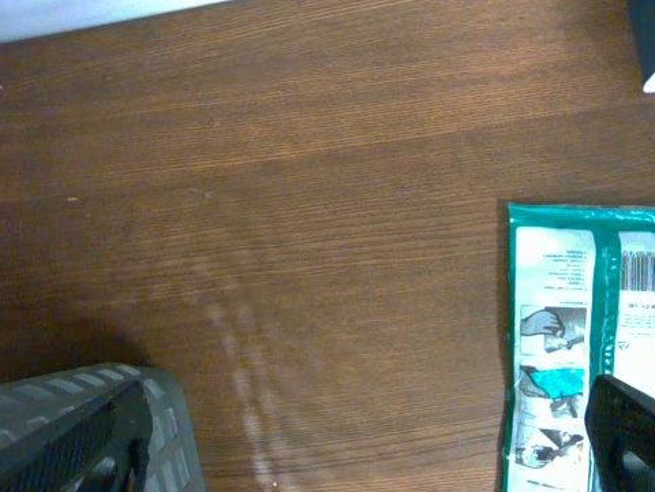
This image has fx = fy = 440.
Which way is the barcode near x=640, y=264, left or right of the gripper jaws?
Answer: right
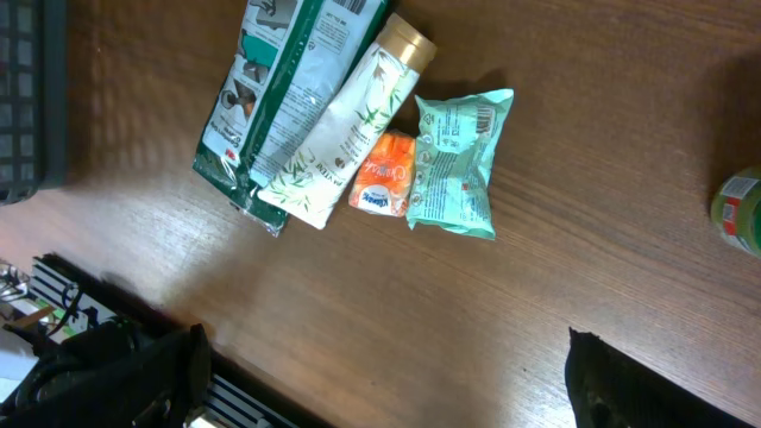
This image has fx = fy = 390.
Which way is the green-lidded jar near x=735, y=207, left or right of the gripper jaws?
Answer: right
